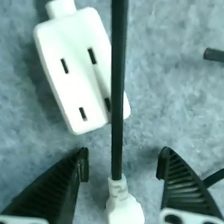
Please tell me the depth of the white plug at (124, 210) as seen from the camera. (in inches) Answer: 4.4 in.
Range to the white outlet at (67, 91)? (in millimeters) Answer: 86 mm.
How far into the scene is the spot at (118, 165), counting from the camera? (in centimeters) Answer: 9.8 cm.
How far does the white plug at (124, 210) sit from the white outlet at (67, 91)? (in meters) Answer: 0.071 m.
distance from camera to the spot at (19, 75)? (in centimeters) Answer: 10.1 cm.
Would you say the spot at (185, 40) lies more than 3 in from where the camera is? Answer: Yes.
